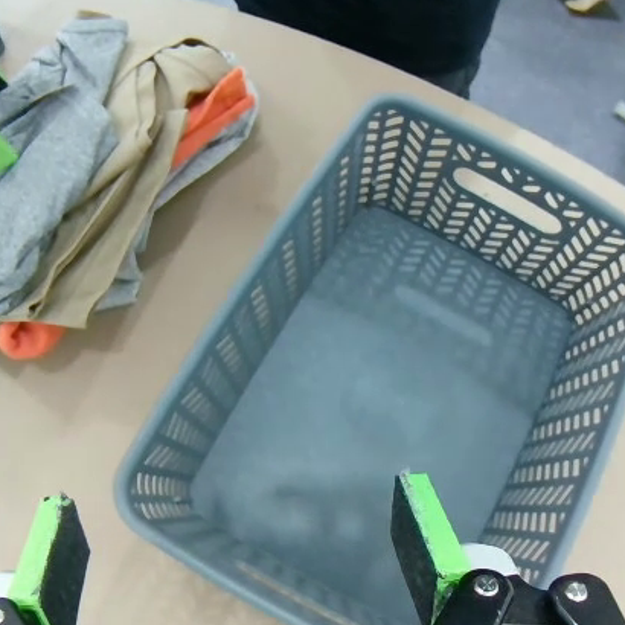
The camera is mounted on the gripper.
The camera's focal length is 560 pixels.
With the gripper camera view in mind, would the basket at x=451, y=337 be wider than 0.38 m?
No
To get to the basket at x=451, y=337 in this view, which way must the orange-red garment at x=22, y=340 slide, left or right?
right
